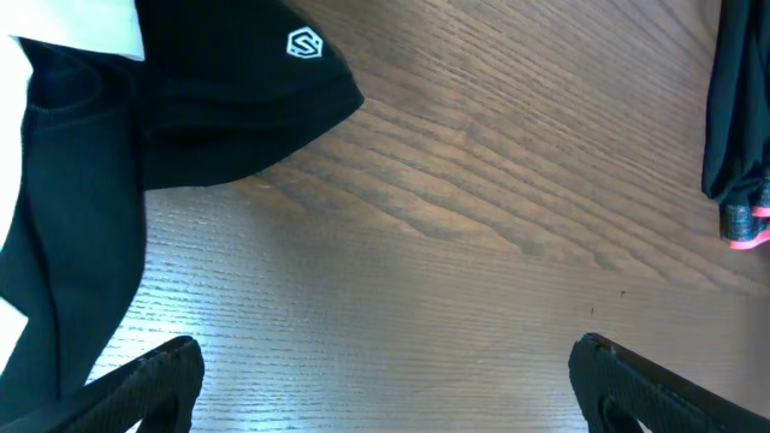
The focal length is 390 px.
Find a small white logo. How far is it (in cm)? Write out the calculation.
Location: (306, 42)
Opposite edges: (288, 42), (323, 42)
Size in the image = 323 - 288 = 35 px
Physical size ≈ 1.7 cm
Distance = focal length * physical size / size in the image = 390 * 1.7 / 35 = 18.9 cm
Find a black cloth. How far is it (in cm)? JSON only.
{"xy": [190, 118], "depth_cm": 17.0}
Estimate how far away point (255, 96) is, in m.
0.18
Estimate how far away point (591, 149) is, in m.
0.30
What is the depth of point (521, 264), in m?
0.29
